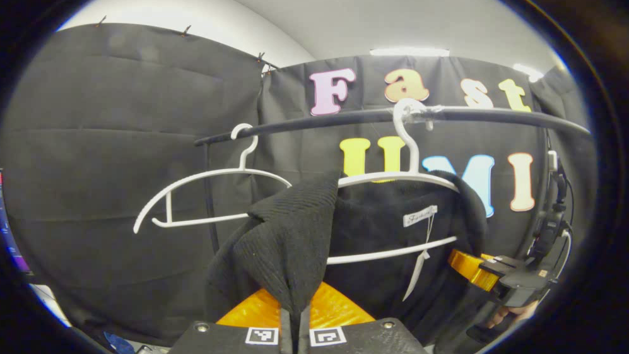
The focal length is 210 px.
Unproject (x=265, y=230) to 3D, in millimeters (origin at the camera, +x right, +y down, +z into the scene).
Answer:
(-32, 40, 128)

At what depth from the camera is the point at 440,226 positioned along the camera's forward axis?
237mm

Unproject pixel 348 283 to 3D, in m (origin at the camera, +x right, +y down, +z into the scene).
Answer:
(0.046, 0.148, 0.215)

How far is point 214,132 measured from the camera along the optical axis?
95.0 centimetres

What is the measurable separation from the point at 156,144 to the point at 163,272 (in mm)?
673

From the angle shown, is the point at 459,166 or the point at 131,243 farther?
the point at 459,166

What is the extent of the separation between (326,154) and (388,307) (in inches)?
36.36

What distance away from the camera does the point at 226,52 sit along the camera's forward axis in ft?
3.23

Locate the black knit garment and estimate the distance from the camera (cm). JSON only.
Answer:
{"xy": [293, 231], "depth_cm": 12.9}

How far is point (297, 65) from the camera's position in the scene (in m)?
1.22

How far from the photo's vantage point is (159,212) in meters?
0.67

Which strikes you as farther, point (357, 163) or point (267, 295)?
point (357, 163)

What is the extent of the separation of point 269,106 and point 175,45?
77.4 centimetres

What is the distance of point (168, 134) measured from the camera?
2.352 ft

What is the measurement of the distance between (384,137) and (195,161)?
0.93 meters

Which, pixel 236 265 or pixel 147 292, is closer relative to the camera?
pixel 236 265

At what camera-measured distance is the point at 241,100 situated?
1121 mm

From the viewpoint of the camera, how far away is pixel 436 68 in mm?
792
